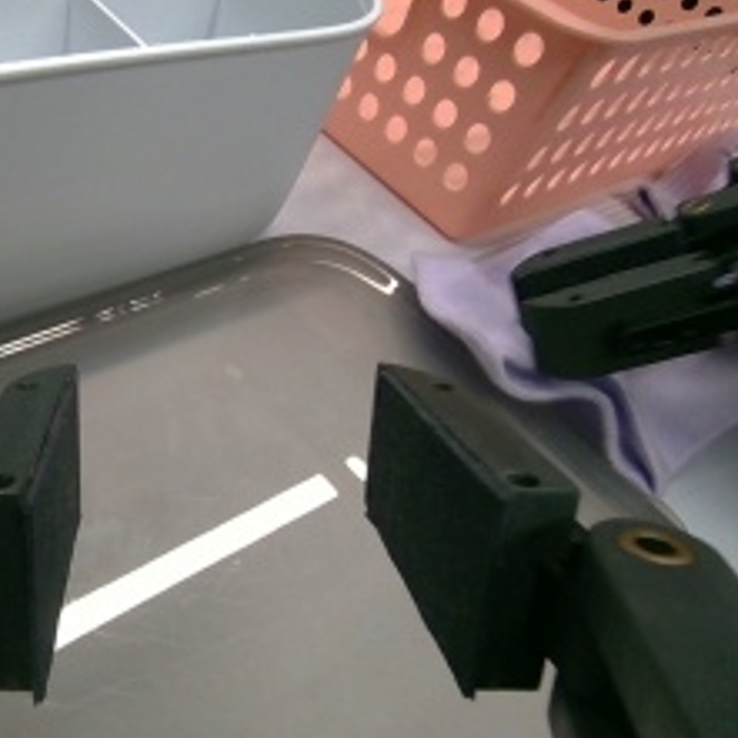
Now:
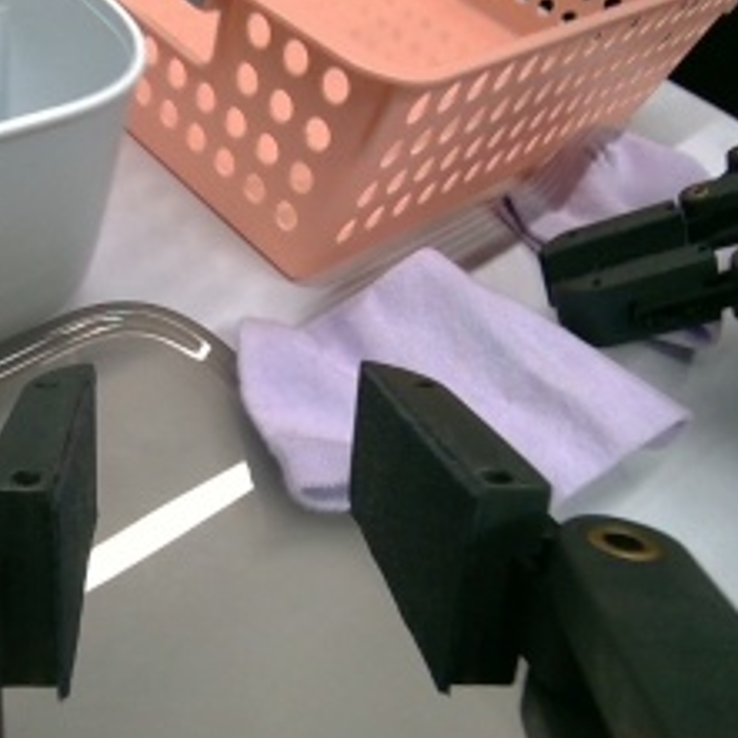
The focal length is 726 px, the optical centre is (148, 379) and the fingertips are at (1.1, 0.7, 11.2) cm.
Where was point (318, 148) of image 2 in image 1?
[501, 110]
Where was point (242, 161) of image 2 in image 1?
[415, 127]
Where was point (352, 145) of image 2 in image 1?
[536, 105]
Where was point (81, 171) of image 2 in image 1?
[301, 100]
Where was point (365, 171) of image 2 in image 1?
[543, 134]
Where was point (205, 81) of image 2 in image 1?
[387, 52]
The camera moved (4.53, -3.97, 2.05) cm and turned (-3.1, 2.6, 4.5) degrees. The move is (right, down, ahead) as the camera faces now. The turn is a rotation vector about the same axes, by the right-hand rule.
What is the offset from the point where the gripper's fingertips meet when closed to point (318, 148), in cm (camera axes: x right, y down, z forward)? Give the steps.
In image 1: (501, 110)
Lens distortion: small
With the camera's turn undone = (501, 110) rotated by (3.1, -2.6, -4.5) degrees = (445, 44)
Parallax in x = 445 − 318 = 127 px
Pixels from centre = 445 − 148 = 297 px
Depth = (focal length × move right − pixels from centre × move ahead) / parallax = (726 × 4.53 − 297 × 2.05) / 127 = (3288.78 − 608.85) / 127 = 2679.93 / 127 = 21.1 cm
Right of the camera = (x − centre x) × depth / focal length = (318 − 148) × 21.1 / 726 = 4.9 cm
Down from the camera = (y − centre y) × depth / focal length = (148 − 379) × 21.1 / 726 = -6.7 cm
From the fingertips = (right, down, depth) − fingertips = (4.9, -6.7, 21.1) − (1.1, 0.7, 11.2) = (3.8, -7.4, 9.9) cm
Between the fingers? no
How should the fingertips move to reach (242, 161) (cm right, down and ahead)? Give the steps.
In image 1: (415, 127)
Lens distortion: small
With the camera's turn undone = (415, 127) rotated by (3.1, -2.6, -4.5) degrees = (361, 67)
Parallax in x = 361 − 242 = 119 px
Pixels from centre = 361 − 148 = 213 px
Depth = (focal length × move right − pixels from centre × move ahead) / parallax = (726 × 4.53 − 213 × 2.05) / 119 = (3288.78 − 436.65) / 119 = 2852.13 / 119 = 24.0 cm
Right of the camera = (x − centre x) × depth / focal length = (242 − 148) × 24.0 / 726 = 3.1 cm
Down from the camera = (y − centre y) × depth / focal length = (161 − 379) × 24.0 / 726 = -7.2 cm
From the fingertips = (right, down, depth) − fingertips = (3.1, -7.2, 24.0) − (1.1, 0.7, 11.2) = (2.0, -7.9, 12.8) cm
Between the fingers? no
